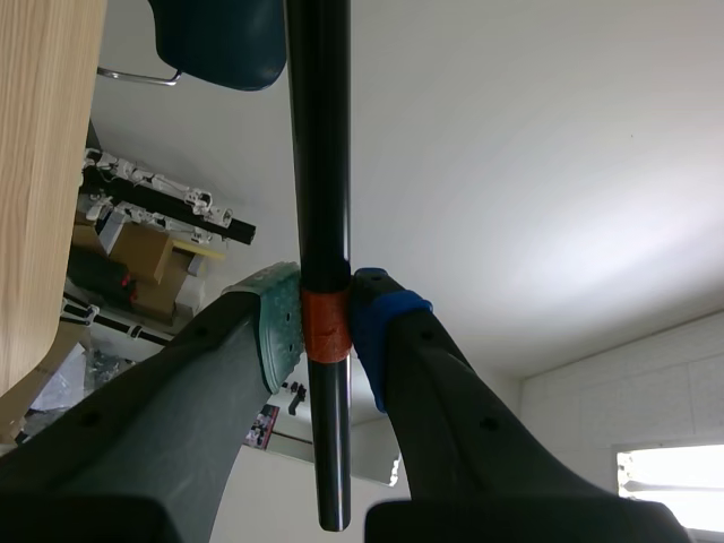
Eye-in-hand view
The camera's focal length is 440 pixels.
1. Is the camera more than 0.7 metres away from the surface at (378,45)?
Yes.
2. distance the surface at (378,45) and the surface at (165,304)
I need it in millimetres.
1704
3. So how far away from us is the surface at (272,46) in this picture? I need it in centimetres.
75.4
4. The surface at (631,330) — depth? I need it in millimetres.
1994
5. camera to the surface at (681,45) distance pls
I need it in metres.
0.966
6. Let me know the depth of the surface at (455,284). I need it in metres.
2.052
